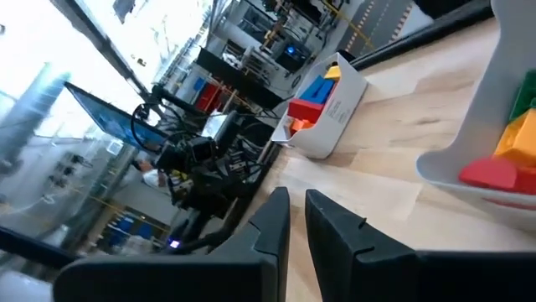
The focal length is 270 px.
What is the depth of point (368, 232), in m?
0.069
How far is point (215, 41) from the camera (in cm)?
473.3
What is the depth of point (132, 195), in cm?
474.0
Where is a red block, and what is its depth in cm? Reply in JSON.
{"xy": [304, 110], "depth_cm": 52.3}
